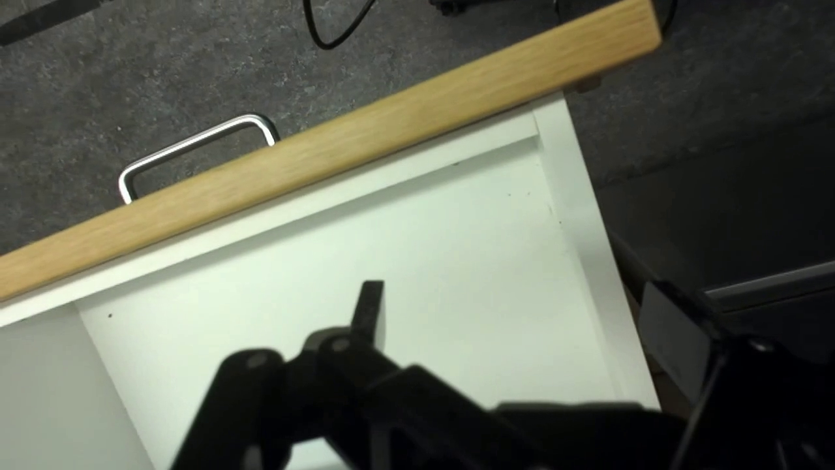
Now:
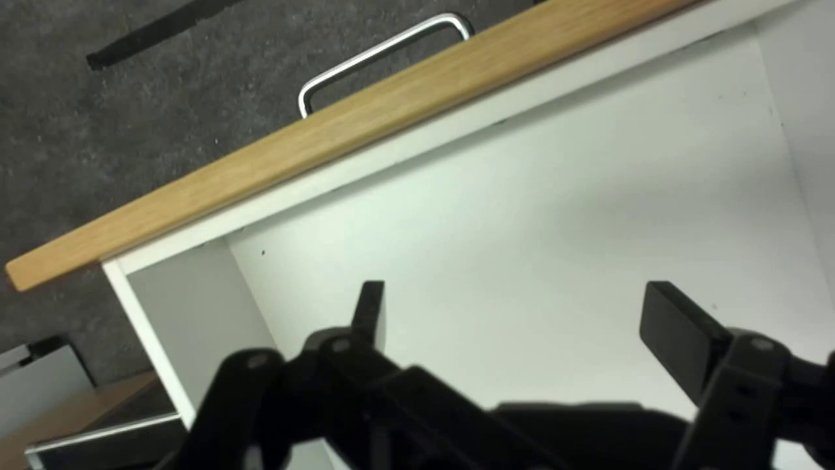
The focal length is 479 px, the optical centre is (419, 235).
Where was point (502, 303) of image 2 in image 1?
[290, 250]
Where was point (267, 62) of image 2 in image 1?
[173, 48]
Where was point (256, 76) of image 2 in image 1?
[162, 63]
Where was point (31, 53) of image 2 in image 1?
out of view
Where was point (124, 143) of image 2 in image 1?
[20, 128]
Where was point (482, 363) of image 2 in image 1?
[276, 313]
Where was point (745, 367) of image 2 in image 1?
on the gripper
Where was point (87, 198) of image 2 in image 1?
out of view
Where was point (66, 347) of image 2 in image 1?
out of view
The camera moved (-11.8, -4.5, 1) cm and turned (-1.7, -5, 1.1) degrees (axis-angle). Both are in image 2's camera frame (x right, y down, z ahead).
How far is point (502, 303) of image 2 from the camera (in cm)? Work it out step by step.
Same point in image 1: (290, 250)
Lens distortion: small
Without the rotation = (290, 250) rotated by (1.7, 5, -1.1) degrees = (334, 238)
Parallax in x = 334 - 502 = -168 px
Pixels from centre = 334 - 419 = -85 px
Depth = (focal length · move right - pixels from centre · move ahead) / parallax = (479 · (-11.8) - (-85) · 1) / (-168) = (-5652.2 - (-85)) / (-168) = -5567.2 / (-168) = 33.1 cm
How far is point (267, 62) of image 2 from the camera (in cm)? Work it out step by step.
Same point in image 1: (173, 48)
Lens distortion: small
Without the rotation = (173, 48) rotated by (1.7, 5, -1.1) degrees = (218, 44)
Parallax in x = 218 - 267 = -49 px
Pixels from centre = 218 - 419 = -201 px
Depth = (focal length · move right - pixels from centre · move ahead) / parallax = (479 · (-11.8) - (-201) · 1) / (-49) = (-5652.2 - (-201)) / (-49) = -5451.2 / (-49) = 111.2 cm
